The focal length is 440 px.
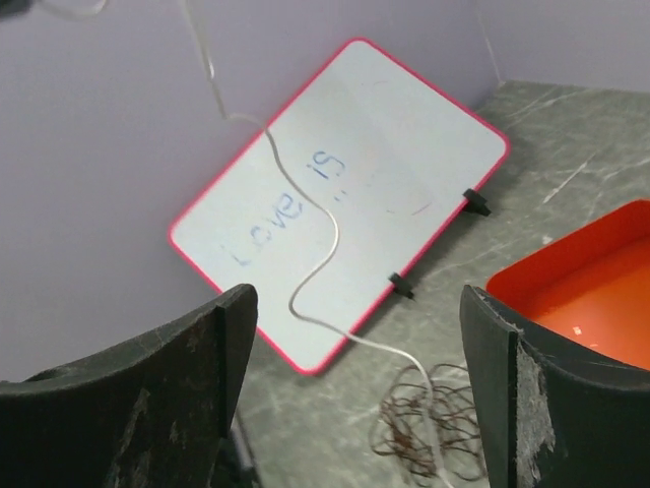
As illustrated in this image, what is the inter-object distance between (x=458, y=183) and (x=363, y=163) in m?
0.135

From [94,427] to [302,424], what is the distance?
50.8cm

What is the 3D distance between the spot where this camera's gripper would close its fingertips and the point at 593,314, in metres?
0.360

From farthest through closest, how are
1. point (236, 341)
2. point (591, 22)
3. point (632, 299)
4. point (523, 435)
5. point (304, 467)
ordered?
point (591, 22)
point (304, 467)
point (632, 299)
point (236, 341)
point (523, 435)

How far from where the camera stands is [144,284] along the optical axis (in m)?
0.696

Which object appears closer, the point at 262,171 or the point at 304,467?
the point at 304,467

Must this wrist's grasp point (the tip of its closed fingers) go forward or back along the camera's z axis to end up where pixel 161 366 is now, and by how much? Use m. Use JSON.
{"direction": "back", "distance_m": 0.062}

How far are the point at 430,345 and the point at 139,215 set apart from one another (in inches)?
17.45

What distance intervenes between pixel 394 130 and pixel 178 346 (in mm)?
567

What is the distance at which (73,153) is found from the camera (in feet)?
1.968

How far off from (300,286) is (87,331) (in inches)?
13.39

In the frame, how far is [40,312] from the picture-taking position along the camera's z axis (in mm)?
657

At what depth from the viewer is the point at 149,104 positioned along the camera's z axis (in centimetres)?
61.1

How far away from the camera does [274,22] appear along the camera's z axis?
63.1 centimetres

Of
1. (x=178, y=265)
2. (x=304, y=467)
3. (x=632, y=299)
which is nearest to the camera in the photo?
(x=632, y=299)

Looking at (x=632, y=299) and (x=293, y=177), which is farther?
(x=293, y=177)

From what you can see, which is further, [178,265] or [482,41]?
[482,41]

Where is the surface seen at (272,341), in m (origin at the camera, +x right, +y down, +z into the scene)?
(-0.066, 0.126, 0.584)

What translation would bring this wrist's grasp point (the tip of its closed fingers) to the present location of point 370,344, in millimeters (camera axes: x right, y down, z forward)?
(47, 108, 404)

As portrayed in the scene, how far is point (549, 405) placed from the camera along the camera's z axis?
0.226ft

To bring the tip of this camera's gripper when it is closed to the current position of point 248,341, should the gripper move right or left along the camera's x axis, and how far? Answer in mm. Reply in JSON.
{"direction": "left", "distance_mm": 35}

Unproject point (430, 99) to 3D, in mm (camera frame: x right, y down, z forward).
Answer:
(151, -207, 616)

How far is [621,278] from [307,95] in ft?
1.575

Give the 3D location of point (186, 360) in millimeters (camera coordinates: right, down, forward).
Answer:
(-29, 25, 97)

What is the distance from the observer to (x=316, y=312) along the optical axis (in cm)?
58.0

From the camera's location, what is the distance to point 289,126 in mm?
653

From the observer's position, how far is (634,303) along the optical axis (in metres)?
0.385
